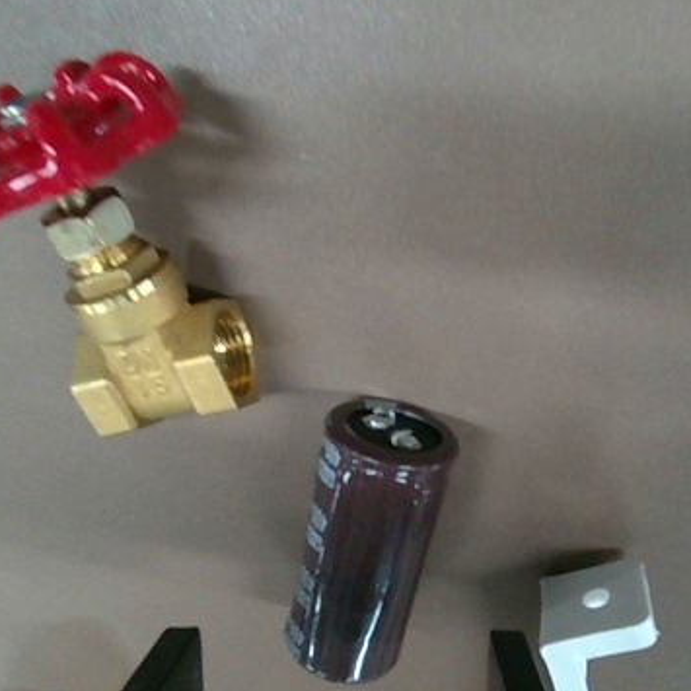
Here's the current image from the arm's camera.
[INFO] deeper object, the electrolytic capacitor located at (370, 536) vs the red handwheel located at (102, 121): the electrolytic capacitor
